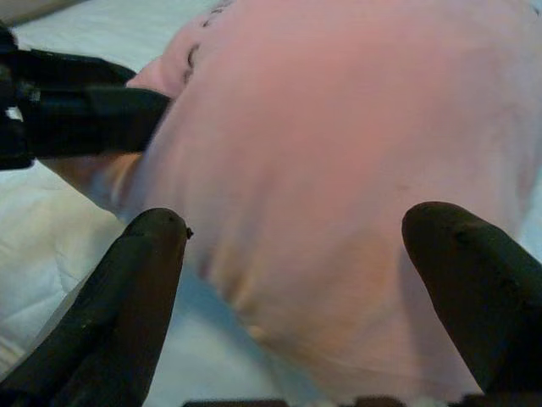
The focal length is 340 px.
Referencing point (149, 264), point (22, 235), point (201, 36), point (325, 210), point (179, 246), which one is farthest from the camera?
point (22, 235)

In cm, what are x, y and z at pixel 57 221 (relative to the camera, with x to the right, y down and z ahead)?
(-17.2, 1.6, 27.7)

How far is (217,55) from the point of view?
0.158m

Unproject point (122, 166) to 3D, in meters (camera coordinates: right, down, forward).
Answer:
(-0.072, -0.017, 0.166)

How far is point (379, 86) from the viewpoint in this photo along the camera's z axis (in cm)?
14.1

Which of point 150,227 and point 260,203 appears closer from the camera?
point 150,227

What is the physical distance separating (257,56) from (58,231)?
22.1cm

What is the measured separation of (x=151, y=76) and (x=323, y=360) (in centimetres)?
15.5

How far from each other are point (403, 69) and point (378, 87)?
0.056 ft

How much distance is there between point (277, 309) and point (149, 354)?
0.182 ft

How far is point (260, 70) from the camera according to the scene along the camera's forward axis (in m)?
0.147

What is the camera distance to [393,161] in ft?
0.421

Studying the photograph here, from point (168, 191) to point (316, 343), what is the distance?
85 millimetres

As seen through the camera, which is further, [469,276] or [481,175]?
[481,175]

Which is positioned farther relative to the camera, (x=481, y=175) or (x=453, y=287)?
(x=481, y=175)

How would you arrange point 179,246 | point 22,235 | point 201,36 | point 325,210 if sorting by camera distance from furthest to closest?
point 22,235
point 201,36
point 325,210
point 179,246

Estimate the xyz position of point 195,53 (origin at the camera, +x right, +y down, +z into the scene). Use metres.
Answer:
(-0.037, -0.072, 0.167)

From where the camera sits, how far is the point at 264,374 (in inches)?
7.83

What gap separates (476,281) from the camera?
0.245ft

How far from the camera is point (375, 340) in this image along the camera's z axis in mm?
111

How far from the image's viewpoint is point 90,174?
0.175 metres

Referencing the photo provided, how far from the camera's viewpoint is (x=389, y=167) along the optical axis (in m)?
0.127

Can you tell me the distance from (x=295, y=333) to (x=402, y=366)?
0.036 metres
